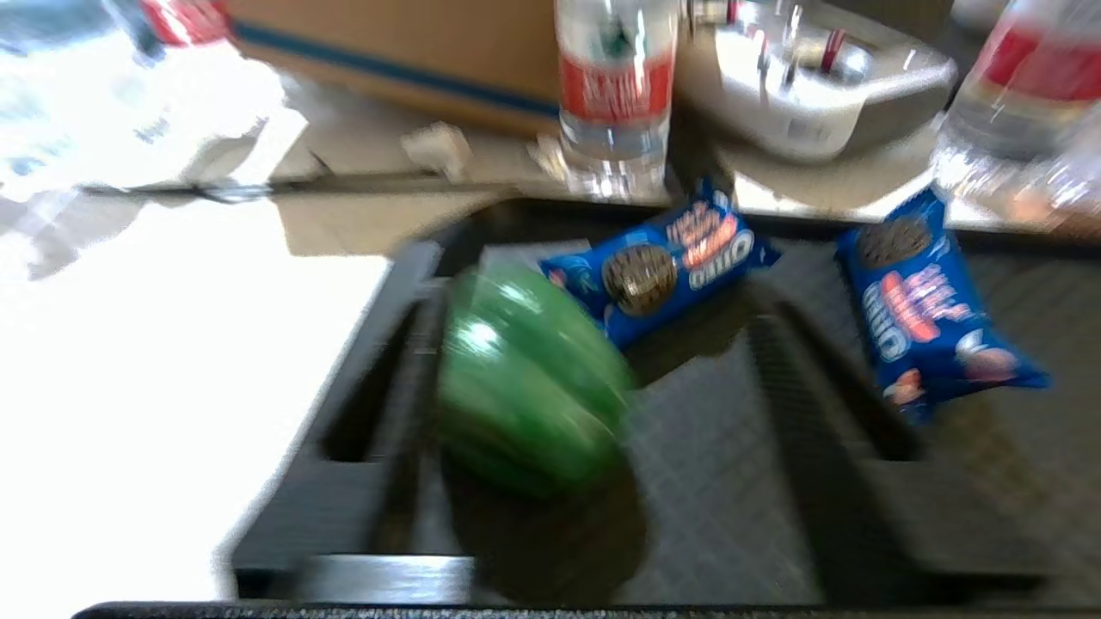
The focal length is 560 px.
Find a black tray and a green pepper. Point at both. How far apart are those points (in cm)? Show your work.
Black tray: pixel (754, 510), depth ≈ 22.8 cm
Green pepper: pixel (537, 383), depth ≈ 20.1 cm
Difference in the image plane ≈ 10.5 cm
Depth difference = 22.8 - 20.1 = 2.7 cm
Straight-line distance = sqrt(difference in the image plane^2 + depth difference^2) = sqrt(10.5^2 + 2.7^2) = 10.8 cm
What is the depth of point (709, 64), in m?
0.39
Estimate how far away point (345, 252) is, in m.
0.36
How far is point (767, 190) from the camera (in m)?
0.37
